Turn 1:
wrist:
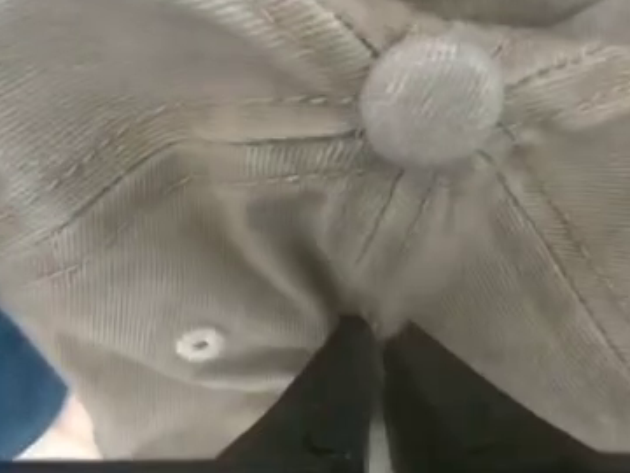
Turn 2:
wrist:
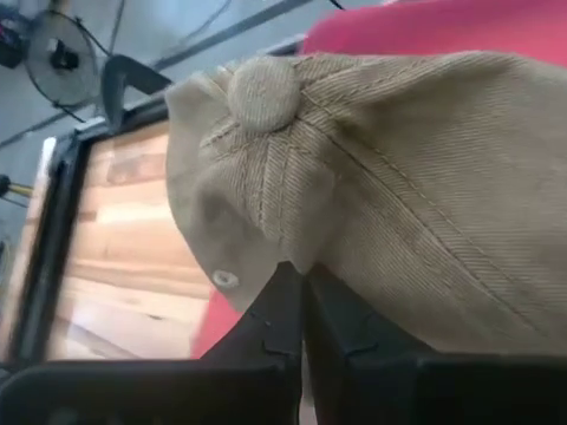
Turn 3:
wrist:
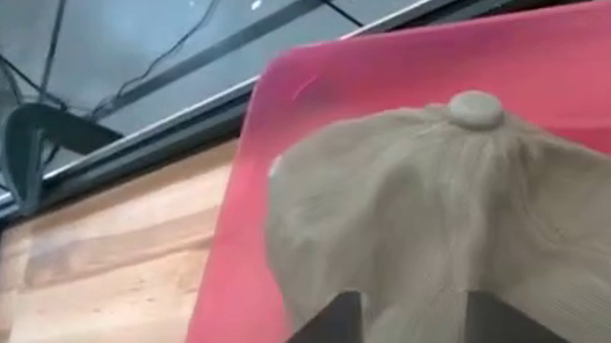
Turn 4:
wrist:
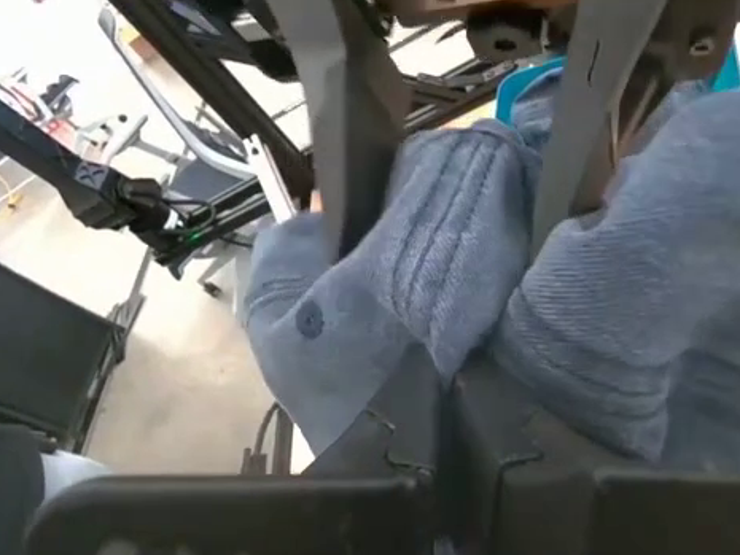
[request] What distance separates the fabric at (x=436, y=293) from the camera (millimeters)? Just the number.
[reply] 99
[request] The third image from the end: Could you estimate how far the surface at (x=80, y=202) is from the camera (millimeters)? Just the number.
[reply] 491
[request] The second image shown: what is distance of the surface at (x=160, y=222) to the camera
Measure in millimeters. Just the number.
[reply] 373
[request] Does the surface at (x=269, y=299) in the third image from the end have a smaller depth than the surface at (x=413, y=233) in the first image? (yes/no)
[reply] Yes.
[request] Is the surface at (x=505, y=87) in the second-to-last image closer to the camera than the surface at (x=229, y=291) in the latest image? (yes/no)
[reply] Yes.
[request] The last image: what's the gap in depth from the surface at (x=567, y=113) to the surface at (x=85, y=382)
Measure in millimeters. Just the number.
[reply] 2190
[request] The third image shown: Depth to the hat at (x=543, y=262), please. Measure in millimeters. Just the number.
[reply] 116
